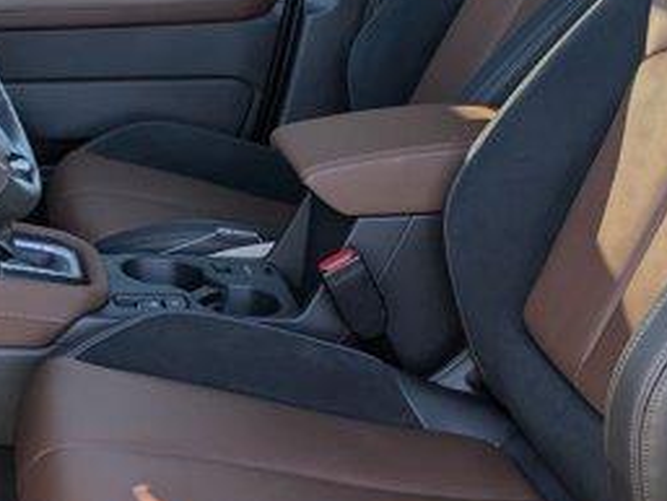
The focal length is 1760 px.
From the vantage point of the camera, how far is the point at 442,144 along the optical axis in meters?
2.26

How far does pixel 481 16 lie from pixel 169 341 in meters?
1.08

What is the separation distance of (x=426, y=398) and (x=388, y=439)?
21 cm

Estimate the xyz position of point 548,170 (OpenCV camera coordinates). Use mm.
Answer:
(256, -96, 2081)

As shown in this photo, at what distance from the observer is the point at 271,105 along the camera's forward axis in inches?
133

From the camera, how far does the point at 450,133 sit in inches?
90.2

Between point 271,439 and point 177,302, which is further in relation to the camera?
point 177,302

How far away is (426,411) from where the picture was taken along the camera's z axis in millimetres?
2075

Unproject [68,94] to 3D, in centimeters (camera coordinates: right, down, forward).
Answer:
(-49, -29, 324)

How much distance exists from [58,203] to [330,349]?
0.88 meters

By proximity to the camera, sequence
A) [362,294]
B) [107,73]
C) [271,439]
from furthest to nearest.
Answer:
[107,73], [362,294], [271,439]

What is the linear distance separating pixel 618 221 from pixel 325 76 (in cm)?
147

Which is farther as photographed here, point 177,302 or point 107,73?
point 107,73

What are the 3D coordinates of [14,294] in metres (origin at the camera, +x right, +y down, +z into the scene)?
(-0.37, 0.05, 2.04)

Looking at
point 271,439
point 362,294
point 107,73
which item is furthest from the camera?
point 107,73

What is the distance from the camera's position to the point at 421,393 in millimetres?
2123

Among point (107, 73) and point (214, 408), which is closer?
point (214, 408)

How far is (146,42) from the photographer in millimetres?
3275

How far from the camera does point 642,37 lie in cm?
206

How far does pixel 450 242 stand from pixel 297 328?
0.26 m

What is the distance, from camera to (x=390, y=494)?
5.80 ft

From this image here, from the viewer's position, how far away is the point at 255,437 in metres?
1.81

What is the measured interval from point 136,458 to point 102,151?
4.67 feet
